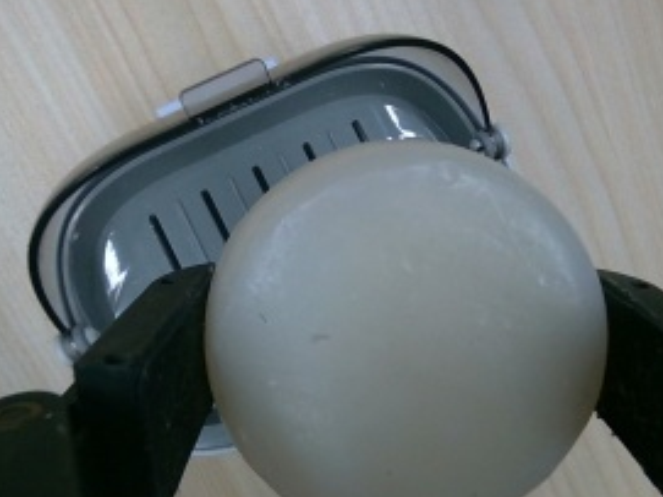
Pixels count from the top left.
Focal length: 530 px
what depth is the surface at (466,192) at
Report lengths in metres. Approximately 0.076 m.
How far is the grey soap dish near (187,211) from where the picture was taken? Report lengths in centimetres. Approximately 14.8 cm.
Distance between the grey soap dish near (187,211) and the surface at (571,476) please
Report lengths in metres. Approximately 0.190 m.
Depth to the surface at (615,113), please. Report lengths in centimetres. Approximately 20.5 cm.
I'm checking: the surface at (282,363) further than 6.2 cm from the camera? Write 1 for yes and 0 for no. 1
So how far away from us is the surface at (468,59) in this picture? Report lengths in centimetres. Approximately 19.4 cm.
